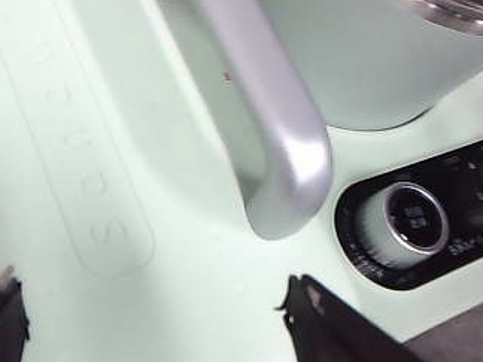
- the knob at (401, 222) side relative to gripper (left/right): right
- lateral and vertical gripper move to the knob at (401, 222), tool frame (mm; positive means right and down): [100, 60]
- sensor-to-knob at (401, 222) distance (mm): 281
